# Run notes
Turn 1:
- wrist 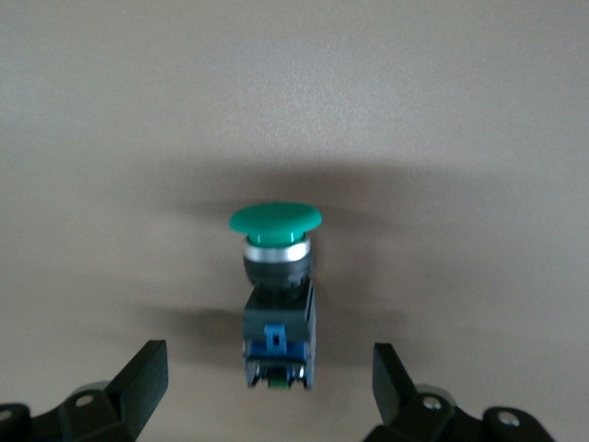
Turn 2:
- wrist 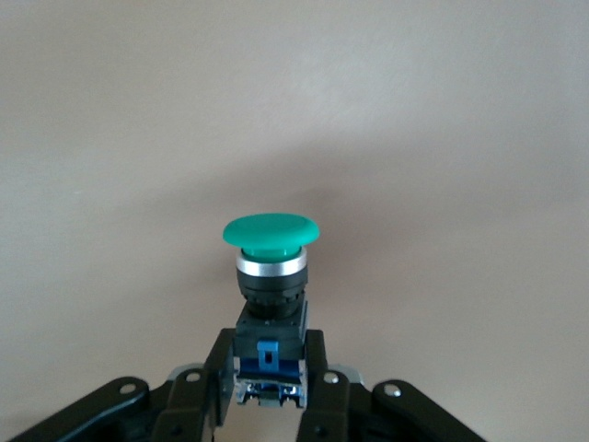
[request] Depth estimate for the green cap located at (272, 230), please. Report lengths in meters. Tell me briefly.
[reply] It's 0.139 m away.
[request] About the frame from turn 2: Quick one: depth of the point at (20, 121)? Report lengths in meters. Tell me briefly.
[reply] That's 0.318 m.
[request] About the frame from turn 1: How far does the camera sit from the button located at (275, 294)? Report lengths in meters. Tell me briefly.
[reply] About 0.148 m from the camera.
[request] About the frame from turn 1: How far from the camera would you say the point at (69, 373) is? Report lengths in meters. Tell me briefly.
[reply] Somewhere near 0.205 m.
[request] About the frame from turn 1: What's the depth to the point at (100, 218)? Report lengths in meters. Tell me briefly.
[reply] The depth is 0.185 m.
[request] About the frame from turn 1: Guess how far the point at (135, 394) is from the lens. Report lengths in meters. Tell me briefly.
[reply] The depth is 0.120 m.
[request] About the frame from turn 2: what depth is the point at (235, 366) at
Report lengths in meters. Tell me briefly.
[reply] Roughly 0.148 m.
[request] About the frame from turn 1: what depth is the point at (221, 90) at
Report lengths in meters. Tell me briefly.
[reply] Its depth is about 0.167 m.
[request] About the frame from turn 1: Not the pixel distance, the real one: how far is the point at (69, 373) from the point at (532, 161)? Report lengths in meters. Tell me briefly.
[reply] I'd say 0.269 m.
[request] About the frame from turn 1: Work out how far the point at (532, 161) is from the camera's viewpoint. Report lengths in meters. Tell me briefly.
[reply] Approximately 0.159 m.
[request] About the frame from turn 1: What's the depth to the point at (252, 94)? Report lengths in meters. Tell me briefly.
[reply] It's roughly 0.166 m from the lens.
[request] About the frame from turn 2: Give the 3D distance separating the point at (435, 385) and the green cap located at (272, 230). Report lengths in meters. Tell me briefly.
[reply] Somewhere around 0.317 m.
